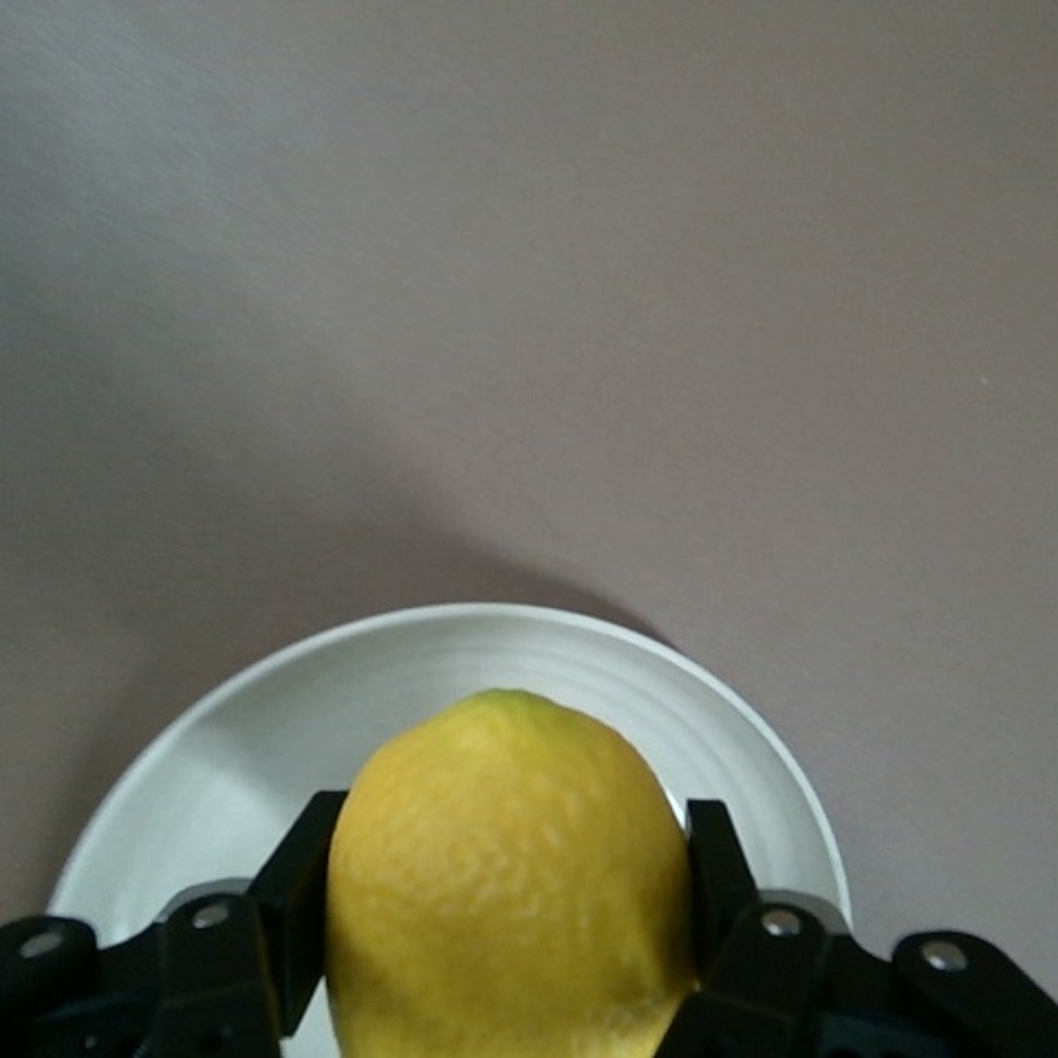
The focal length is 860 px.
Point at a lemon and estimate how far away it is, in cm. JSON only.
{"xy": [510, 865], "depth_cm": 12.0}
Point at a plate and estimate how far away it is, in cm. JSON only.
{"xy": [210, 794], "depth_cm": 20.2}
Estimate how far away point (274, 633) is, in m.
0.22
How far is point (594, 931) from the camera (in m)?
0.12
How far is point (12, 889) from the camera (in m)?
0.21
